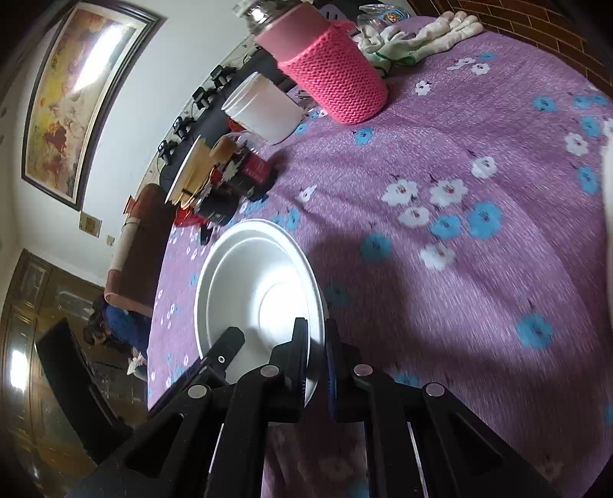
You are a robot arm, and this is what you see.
The camera is separated from point (502, 302) by 9.5 cm.
Given point (163, 194) and point (325, 123), the farther one from the lens is point (163, 194).
In the real scene, point (394, 335) and point (502, 302) are separated by 6.8 cm, point to point.
The real-world distance between point (163, 194) and point (251, 78) is approximately 173.6 cm.
The estimated depth of point (415, 207) from the camera is 15.0 cm.
